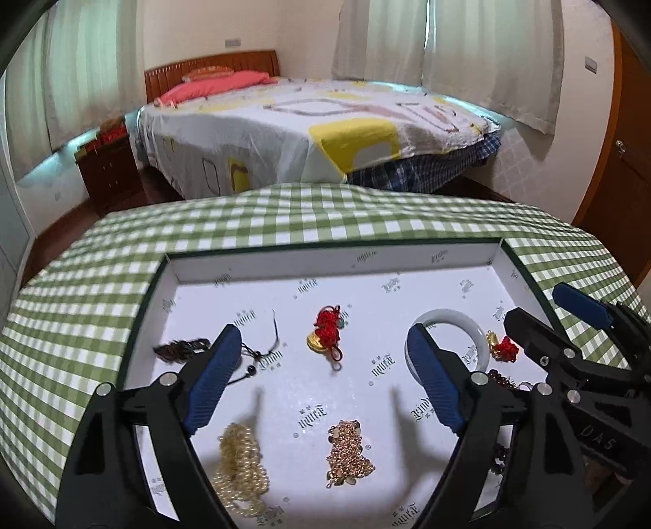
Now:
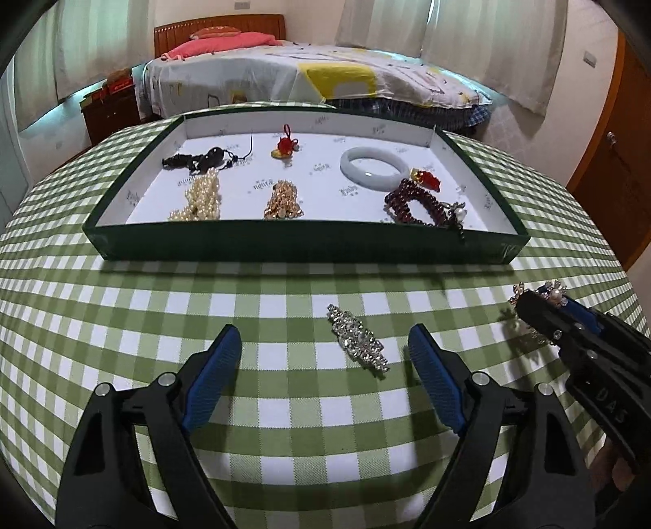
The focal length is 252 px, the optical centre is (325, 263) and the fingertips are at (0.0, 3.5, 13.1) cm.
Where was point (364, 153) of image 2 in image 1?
[432, 319]
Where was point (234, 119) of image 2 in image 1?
[242, 262]
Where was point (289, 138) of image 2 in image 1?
[328, 307]
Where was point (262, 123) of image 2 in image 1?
[282, 265]
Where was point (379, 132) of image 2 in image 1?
[437, 260]
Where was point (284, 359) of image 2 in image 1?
out of view
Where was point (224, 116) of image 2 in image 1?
[227, 259]
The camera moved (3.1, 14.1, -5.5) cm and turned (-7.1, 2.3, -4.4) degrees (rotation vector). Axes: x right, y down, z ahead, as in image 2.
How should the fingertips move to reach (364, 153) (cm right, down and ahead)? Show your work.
In image 1: (432, 319)
Lens distortion: too large to triangulate
Depth by eye ≈ 24.0 cm
Right of the camera ≈ 4.0 cm
Down from the camera ≈ -11.4 cm
From the fingertips = (right, down, depth) - fingertips = (4.0, -11.4, 24.0) - (0.0, 3.5, 13.1) = (4.0, -14.9, 10.9) cm
Would closing now pinch that exact spot? no
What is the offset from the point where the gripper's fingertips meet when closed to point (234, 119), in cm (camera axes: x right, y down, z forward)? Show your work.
In image 1: (242, 262)
Lens distortion: too large to triangulate
Depth by eye ≈ 25.0 cm
Right of the camera ≈ -10.8 cm
Down from the camera ≈ -17.1 cm
From the fingertips = (right, down, depth) - fingertips = (-10.8, -17.1, 25.0) - (0.0, 3.5, 13.1) = (-10.8, -20.6, 11.9) cm
Would closing now pinch that exact spot? no
